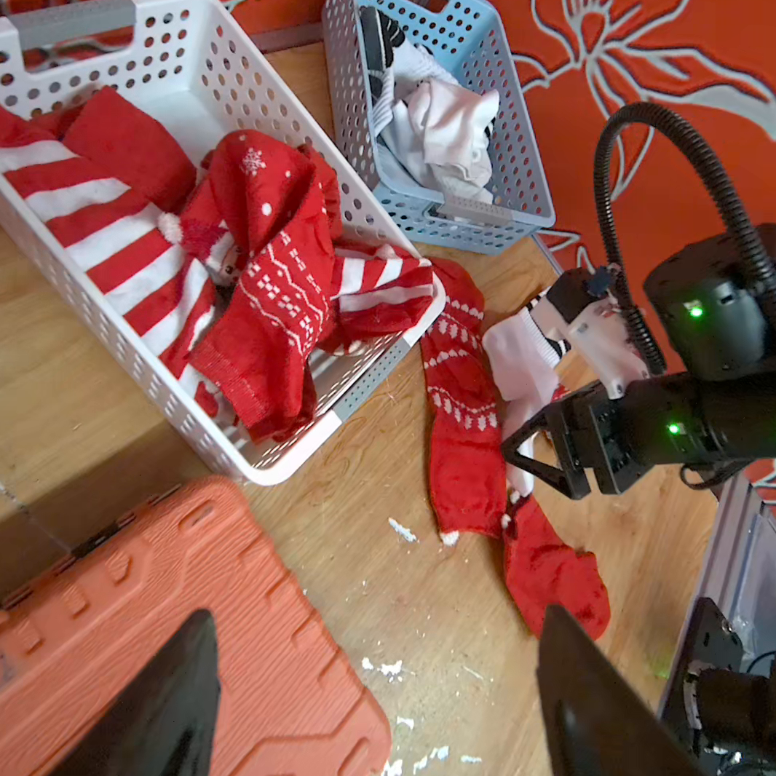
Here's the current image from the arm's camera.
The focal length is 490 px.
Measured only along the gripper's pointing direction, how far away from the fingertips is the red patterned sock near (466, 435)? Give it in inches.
~12.0 inches

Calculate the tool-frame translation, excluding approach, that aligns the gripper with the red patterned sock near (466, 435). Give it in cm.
right 8.3 centimeters, then down 17.6 centimeters

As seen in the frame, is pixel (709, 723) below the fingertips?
yes

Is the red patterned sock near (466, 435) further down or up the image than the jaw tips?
up

